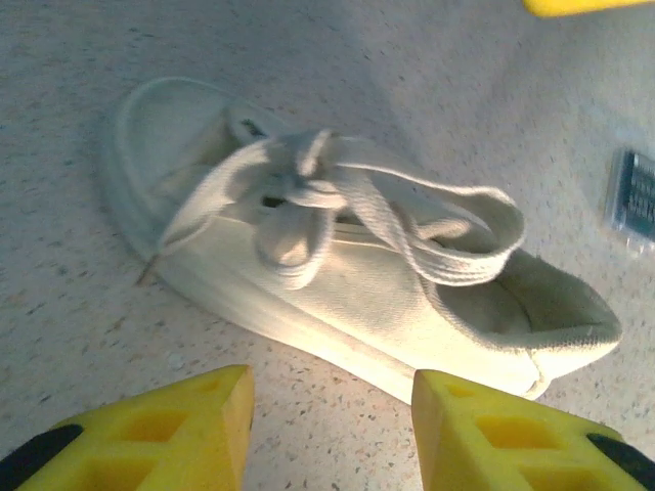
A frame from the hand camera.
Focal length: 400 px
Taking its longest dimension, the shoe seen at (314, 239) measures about 0.218 m.
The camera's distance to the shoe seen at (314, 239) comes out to 0.144 m.
